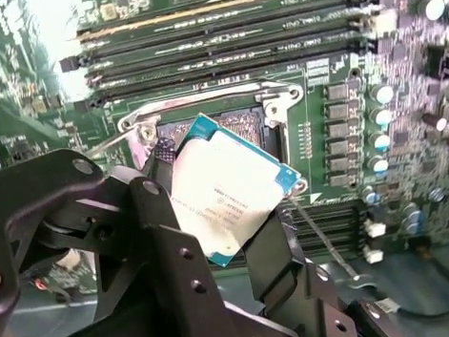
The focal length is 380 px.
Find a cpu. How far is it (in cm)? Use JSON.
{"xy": [228, 191], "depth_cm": 14.4}
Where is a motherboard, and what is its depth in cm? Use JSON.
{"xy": [43, 29], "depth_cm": 19.1}
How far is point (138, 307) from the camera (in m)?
0.08
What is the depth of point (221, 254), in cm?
16.0
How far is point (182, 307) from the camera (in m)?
0.07
